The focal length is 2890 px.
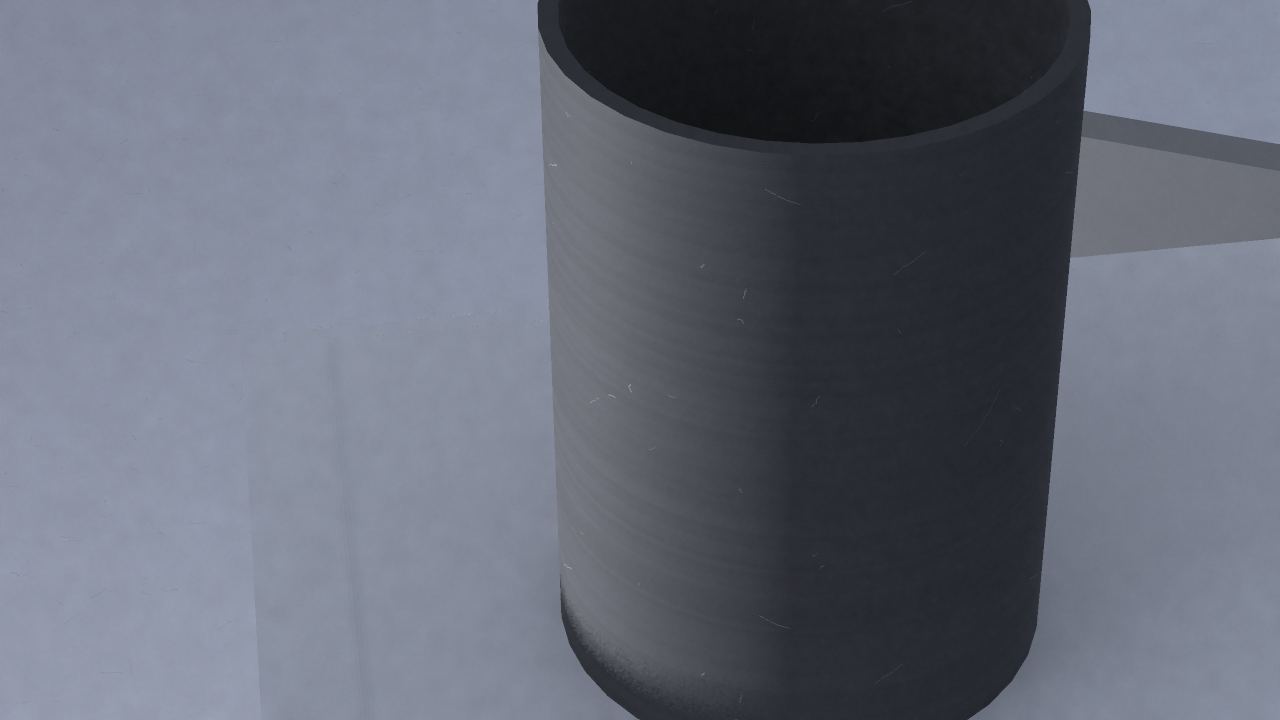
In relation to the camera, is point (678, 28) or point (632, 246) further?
point (678, 28)

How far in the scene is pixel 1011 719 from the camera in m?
0.459

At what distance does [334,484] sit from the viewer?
50.9 cm

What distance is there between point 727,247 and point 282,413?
152 millimetres

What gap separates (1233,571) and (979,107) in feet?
0.310

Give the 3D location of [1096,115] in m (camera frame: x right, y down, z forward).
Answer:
(0.188, -0.101, 1.188)

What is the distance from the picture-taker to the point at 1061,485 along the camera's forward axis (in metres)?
0.506

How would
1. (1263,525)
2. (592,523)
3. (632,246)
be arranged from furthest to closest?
(1263,525) → (592,523) → (632,246)

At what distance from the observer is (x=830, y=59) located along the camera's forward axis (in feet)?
1.523

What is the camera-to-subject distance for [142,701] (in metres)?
2.192

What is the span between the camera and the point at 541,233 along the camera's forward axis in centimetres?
269.6

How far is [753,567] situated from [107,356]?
217.5cm

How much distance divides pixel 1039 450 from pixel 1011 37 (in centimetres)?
6.3

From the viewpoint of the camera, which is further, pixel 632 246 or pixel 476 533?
pixel 476 533

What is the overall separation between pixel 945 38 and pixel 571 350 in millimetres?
79

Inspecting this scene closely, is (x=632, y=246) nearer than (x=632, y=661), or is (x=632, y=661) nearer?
(x=632, y=246)

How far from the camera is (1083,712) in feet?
1.510

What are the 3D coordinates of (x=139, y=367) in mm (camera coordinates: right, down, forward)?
(-440, 7, 2536)

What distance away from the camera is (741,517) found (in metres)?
0.424

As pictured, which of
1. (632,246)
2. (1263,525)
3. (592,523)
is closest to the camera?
(632,246)

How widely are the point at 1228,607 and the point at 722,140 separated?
0.145 meters

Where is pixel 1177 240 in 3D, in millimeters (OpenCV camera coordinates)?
(221, -49, 1187)

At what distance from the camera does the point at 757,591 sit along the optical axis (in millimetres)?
432
